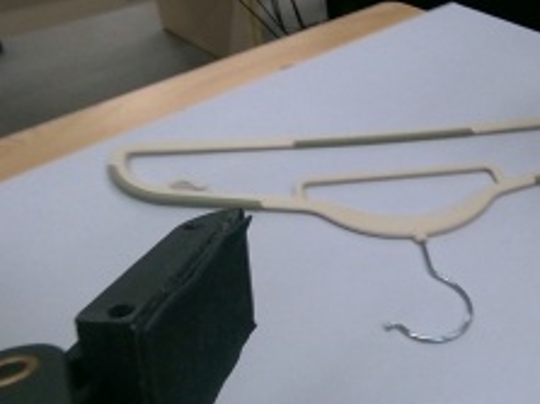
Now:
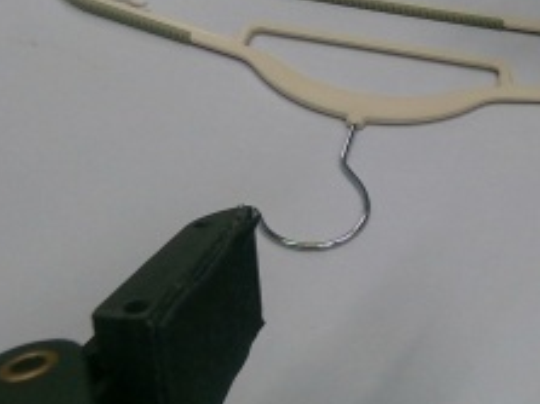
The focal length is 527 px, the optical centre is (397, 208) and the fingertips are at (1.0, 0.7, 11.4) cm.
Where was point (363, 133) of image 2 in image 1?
[430, 245]
